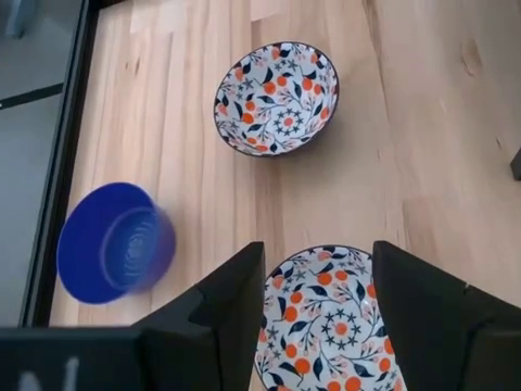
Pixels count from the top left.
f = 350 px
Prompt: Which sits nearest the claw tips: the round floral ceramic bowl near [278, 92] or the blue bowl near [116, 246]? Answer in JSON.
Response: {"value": "round floral ceramic bowl"}

